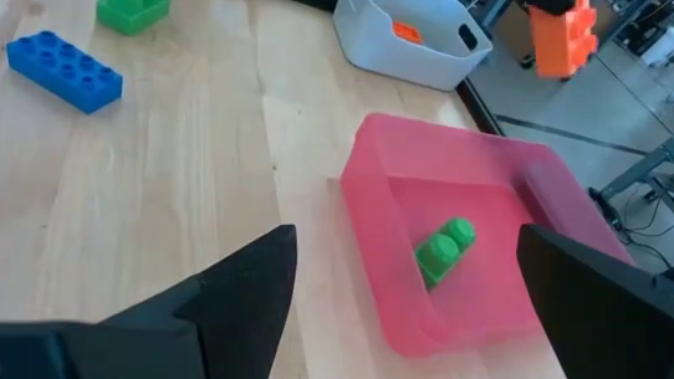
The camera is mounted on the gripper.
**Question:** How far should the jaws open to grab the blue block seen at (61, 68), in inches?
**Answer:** It measures about 1.3in.

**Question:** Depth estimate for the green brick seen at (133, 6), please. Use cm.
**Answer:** The green brick seen at (133, 6) sits about 33.5cm away.

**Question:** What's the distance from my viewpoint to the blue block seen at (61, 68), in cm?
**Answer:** Roughly 26.6cm.

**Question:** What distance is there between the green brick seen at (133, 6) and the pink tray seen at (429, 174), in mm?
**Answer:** Best guess: 299mm.

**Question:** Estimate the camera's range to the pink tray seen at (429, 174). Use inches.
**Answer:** Maybe 15.7in.

